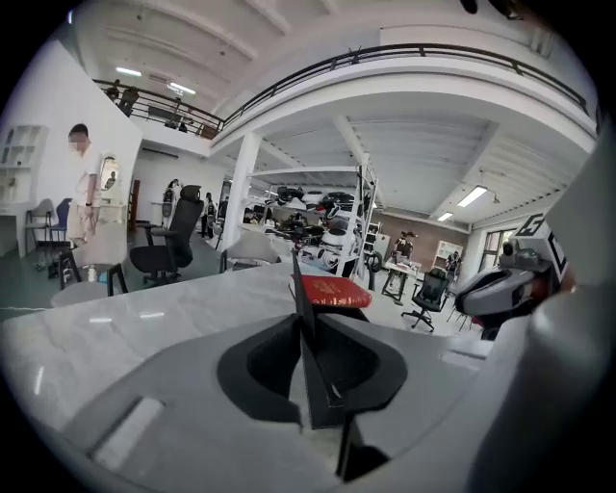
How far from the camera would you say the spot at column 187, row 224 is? 1.16m
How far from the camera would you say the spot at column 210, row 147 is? 3.33m
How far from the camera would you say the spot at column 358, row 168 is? 1.19m
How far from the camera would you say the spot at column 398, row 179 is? 3.21m
